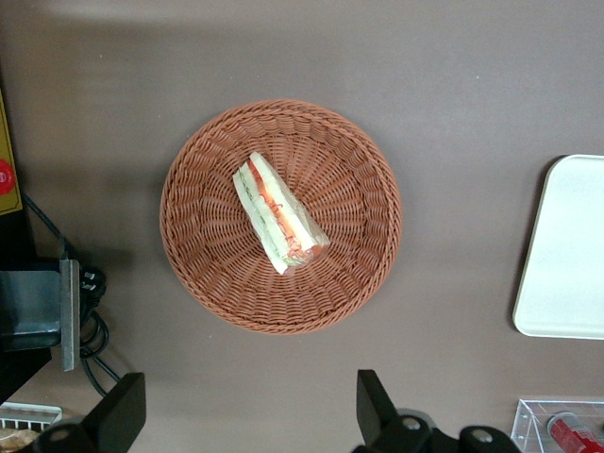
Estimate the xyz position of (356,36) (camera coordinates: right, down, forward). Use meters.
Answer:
(0.062, -0.235, 0.439)

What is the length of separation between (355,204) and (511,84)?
24.5cm

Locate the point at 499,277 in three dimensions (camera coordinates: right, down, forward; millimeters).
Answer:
(282, 67, 526)

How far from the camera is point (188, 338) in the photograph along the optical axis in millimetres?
548

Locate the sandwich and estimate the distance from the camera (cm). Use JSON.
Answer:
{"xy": [280, 213], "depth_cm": 39.2}

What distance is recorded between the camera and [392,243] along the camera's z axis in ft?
1.47

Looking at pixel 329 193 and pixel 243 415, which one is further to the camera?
pixel 243 415

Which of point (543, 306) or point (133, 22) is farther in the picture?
point (543, 306)

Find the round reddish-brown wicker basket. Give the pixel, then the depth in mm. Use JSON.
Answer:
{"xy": [349, 274], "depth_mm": 495}

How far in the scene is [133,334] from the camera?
1.790ft

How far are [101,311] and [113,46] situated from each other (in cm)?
36.1

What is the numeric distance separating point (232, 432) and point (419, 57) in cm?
62.1

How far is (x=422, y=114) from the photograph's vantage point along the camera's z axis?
0.46 m

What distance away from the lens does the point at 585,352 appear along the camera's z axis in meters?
0.56

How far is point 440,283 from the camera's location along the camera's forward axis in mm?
528

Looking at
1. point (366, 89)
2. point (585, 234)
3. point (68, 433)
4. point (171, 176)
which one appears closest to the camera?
point (68, 433)

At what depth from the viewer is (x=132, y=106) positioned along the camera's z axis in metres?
0.46

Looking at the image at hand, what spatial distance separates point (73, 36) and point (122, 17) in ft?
0.21

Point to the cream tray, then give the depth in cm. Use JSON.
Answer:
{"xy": [571, 245], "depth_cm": 51.1}

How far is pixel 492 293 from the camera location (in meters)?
0.53
